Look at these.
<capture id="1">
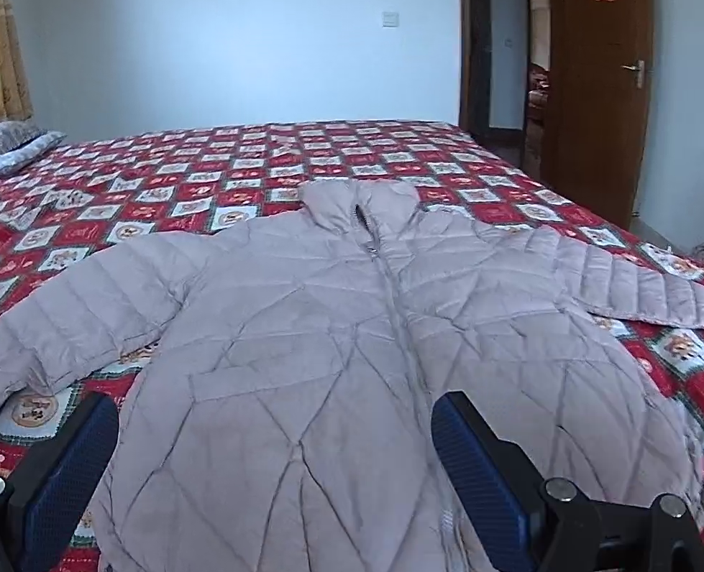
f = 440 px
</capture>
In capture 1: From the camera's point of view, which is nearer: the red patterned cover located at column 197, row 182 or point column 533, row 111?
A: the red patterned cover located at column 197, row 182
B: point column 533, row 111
A
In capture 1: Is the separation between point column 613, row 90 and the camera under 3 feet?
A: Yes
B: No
B
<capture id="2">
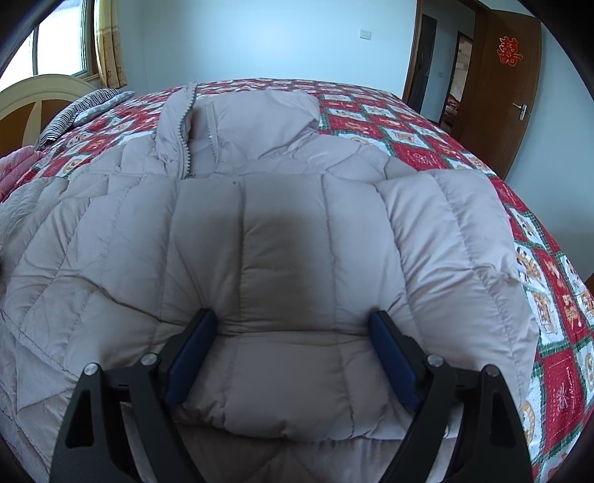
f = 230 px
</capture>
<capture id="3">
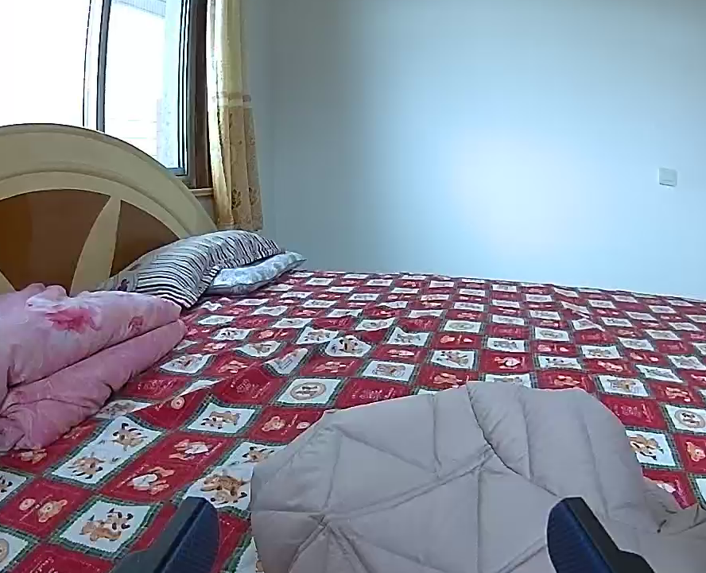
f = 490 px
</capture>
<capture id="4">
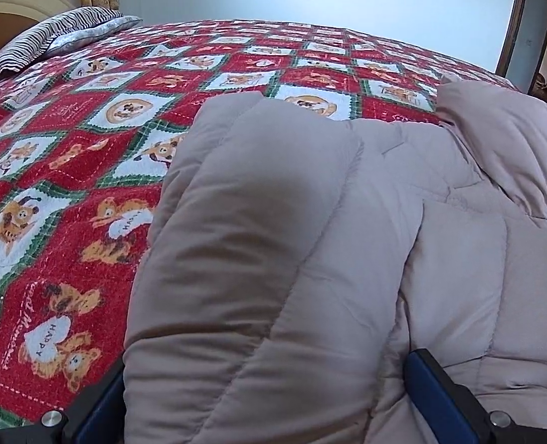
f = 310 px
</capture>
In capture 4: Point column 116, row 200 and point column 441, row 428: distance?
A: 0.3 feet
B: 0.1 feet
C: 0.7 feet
C
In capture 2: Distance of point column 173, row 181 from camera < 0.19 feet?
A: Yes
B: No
B
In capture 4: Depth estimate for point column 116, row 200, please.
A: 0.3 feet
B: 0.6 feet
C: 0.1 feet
B
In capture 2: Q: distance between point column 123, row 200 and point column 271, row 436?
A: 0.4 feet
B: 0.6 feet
B
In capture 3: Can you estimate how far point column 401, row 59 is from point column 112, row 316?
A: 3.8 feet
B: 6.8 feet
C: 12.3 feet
B
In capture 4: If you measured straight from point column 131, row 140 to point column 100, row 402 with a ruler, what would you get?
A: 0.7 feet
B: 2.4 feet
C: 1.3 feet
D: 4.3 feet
A
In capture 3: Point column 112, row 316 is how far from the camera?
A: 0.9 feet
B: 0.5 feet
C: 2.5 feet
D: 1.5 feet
C
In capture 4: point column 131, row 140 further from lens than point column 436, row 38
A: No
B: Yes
A
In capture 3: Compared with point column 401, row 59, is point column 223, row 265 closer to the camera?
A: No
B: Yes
B
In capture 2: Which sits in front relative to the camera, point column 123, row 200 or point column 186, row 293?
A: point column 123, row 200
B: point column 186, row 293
B
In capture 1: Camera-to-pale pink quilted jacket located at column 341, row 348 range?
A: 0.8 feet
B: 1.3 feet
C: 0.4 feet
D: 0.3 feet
B
